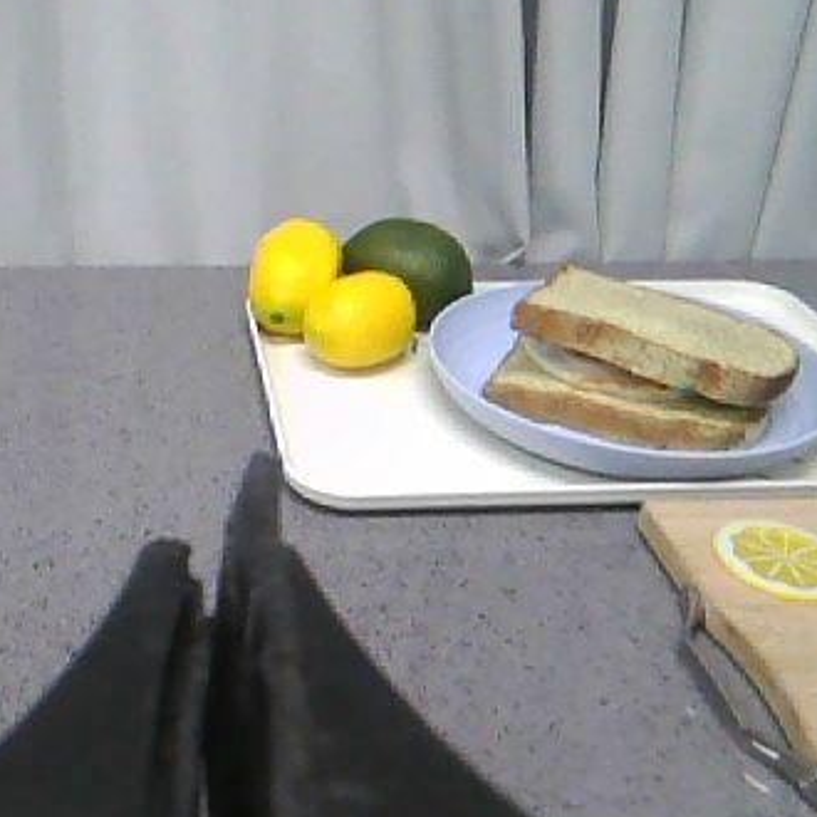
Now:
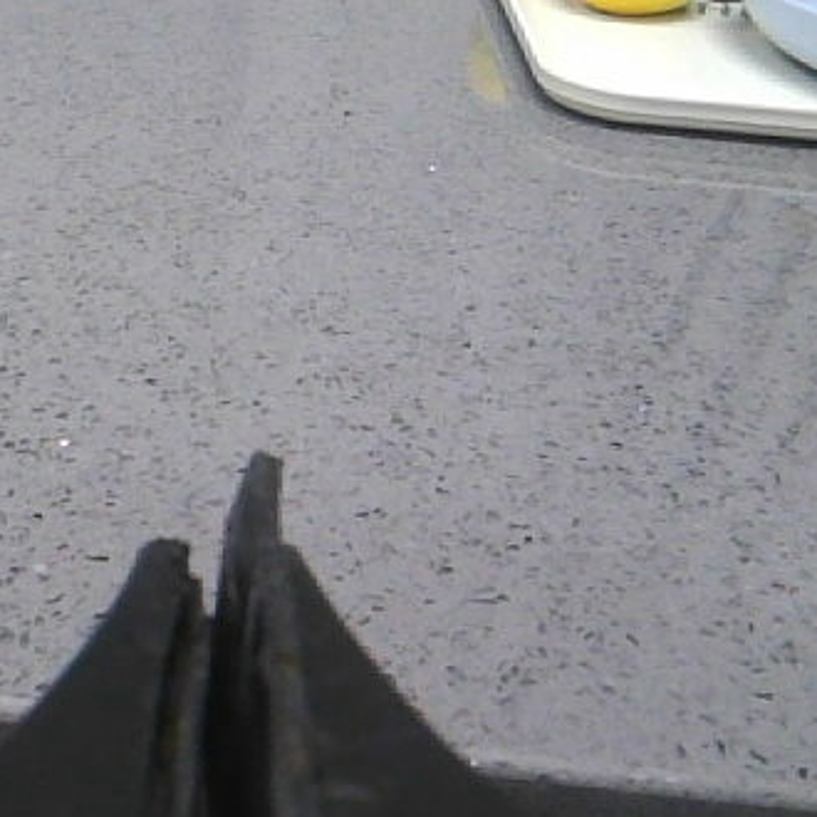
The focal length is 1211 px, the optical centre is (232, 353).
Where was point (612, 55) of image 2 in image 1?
[344, 420]
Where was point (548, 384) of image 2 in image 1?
hidden
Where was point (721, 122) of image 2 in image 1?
[413, 504]
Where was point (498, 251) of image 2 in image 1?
hidden
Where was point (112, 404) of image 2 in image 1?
out of view
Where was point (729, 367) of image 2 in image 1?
hidden
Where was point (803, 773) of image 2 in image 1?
out of view
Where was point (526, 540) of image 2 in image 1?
out of view
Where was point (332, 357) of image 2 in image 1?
hidden
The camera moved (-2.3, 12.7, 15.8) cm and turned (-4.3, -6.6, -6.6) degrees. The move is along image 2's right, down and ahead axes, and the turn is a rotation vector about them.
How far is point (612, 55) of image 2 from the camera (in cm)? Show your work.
In image 1: (344, 420)
Lens distortion: small
Corrected for the turn = (344, 420) rotated by (4.3, 6.6, 6.6) degrees = (483, 350)
Parallax in y = 350 - 55 = 295 px
Pixels from centre = 350 - 353 = -3 px
Depth = (focal length · move down - pixels from centre · move ahead) / parallax = (1211 · 12.7 - (-3) · 15.8) / 295 = (15379.7 - (-47.4)) / 295 = 15427.1 / 295 = 52.3 cm
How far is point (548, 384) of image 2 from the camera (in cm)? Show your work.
In image 1: hidden, so can't triangulate
Depth by eye ≈ 28.2 cm
